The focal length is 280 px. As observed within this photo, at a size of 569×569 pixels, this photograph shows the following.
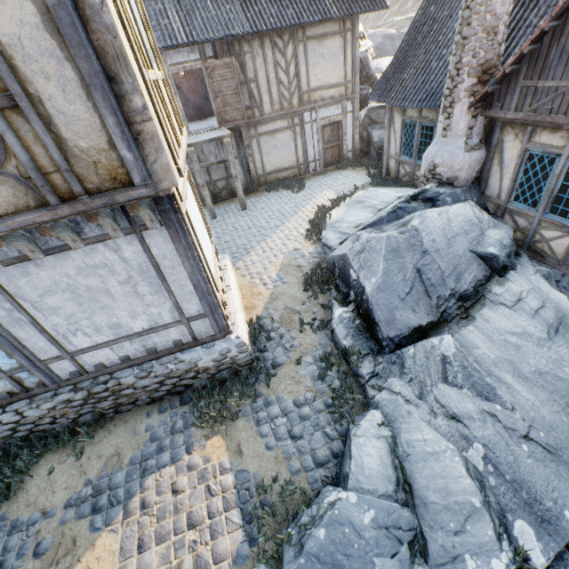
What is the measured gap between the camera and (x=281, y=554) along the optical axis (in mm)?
3664

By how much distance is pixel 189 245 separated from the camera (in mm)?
4227

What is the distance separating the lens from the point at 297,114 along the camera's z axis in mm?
12891

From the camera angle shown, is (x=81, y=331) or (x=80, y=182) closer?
(x=80, y=182)

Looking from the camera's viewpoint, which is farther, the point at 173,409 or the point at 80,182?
the point at 173,409

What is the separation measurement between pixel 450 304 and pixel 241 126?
1115 cm

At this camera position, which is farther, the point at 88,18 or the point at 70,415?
the point at 70,415

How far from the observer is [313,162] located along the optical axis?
47.2 ft

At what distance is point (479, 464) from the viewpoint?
389 centimetres

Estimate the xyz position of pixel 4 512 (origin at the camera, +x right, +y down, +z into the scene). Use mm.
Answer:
(-4521, 3676, 4586)

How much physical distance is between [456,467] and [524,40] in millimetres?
9645

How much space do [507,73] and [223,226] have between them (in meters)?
9.38

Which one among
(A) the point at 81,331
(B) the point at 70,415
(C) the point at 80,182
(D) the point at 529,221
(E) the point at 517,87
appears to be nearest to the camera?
(C) the point at 80,182

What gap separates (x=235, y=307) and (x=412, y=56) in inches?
428

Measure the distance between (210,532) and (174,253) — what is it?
3964 mm

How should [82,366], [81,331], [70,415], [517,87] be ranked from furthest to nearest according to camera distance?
[517,87]
[70,415]
[82,366]
[81,331]

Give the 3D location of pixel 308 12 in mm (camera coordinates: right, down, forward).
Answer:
(893, -10300, 10789)

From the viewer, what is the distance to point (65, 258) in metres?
3.88

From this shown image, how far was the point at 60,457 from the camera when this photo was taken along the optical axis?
16.9 ft

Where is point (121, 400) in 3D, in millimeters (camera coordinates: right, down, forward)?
(-3116, 2216, 5434)

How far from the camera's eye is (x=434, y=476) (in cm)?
381

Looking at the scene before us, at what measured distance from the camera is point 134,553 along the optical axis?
3916mm

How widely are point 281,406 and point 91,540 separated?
329 cm
